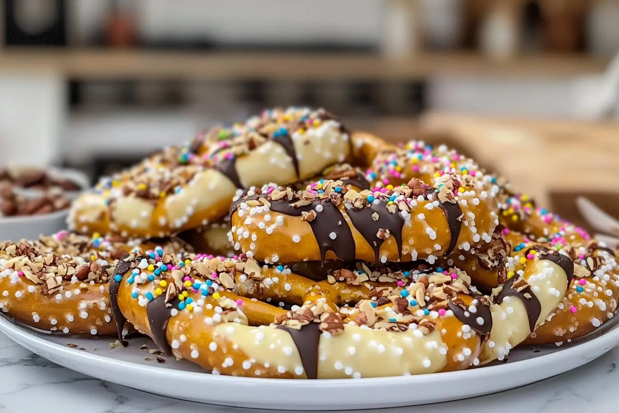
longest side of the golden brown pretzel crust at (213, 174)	9.0 centimeters.
